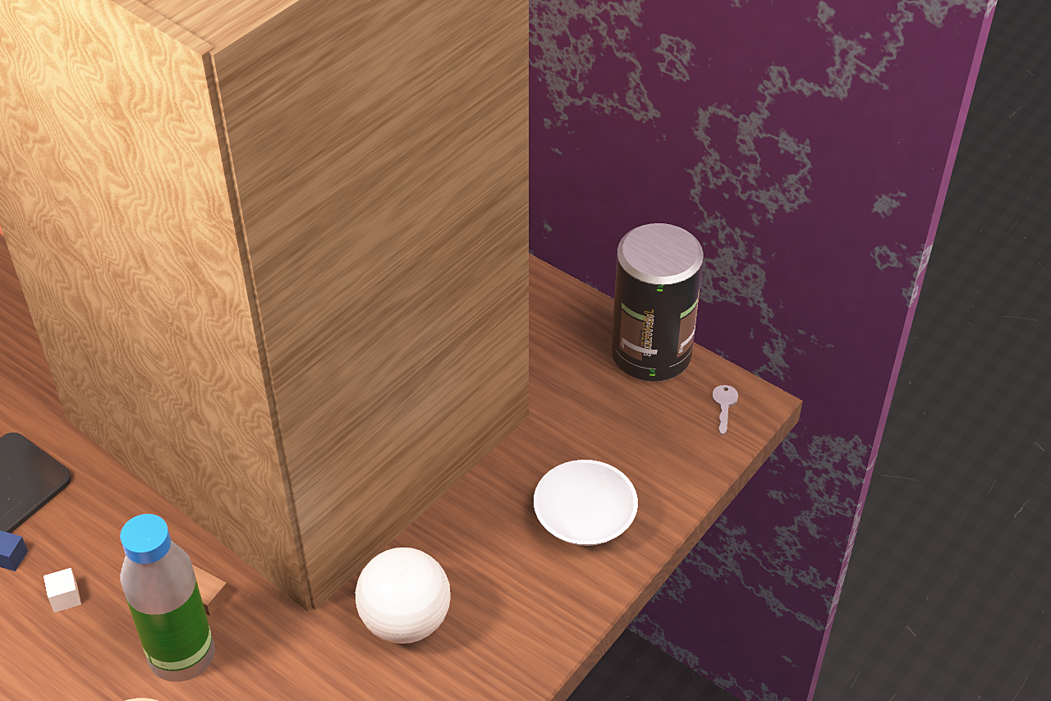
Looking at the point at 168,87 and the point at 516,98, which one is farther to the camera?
the point at 516,98

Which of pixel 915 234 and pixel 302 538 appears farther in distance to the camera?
pixel 915 234

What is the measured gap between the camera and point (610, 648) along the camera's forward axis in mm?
2064

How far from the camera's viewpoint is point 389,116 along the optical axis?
3.046 feet

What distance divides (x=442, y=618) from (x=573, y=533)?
13.4 cm

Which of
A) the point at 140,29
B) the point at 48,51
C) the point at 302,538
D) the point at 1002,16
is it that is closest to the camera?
the point at 140,29

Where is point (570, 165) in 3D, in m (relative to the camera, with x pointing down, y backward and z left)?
(-0.181, -1.573, -0.044)

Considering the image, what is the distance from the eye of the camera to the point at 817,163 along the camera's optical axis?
136.4cm

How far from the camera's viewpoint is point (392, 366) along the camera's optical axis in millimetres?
1074

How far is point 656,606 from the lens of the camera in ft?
6.57

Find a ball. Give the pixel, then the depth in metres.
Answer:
(402, 595), 1.100 metres

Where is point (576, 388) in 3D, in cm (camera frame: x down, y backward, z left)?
(3.1, -130.2, -4.1)

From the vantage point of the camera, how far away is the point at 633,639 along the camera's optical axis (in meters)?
2.07

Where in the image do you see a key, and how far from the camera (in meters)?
(724,403), 1.287 meters

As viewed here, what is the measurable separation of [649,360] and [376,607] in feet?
1.04

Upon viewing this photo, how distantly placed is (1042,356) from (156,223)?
175.5cm

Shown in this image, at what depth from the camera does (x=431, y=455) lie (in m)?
1.18

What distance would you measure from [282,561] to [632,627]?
1010 mm

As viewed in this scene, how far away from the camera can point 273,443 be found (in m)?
1.02
